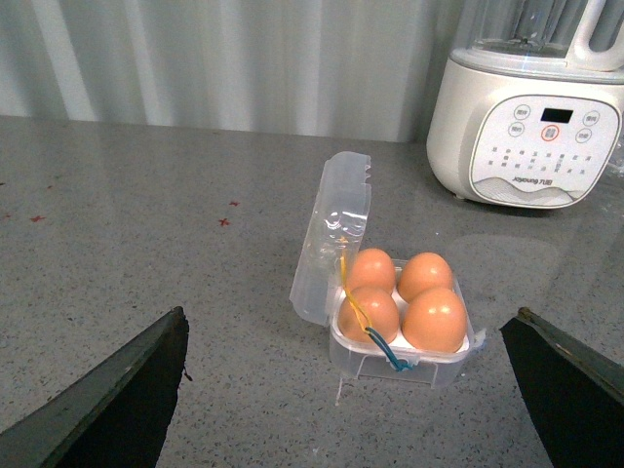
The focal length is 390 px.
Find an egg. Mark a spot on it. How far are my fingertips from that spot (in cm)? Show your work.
Where the fingertips would meet: pixel (345, 321), depth ≈ 10.2 cm
Egg: pixel (434, 326), depth ≈ 25.8 cm
Ahead = object depth - fingertip depth = 25.8 - 10.2 = 15.6 cm
Right of the fingertips ≈ 7.3 cm
Down from the fingertips ≈ 3.6 cm
Total distance = √(ahead² + right² + down²) = √(15.6² + 7.3² + 3.6²) = 17.6 cm
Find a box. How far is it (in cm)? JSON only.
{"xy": [334, 236], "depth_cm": 23.0}
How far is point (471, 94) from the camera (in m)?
0.45
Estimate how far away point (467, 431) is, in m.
0.25
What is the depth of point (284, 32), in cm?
65.1
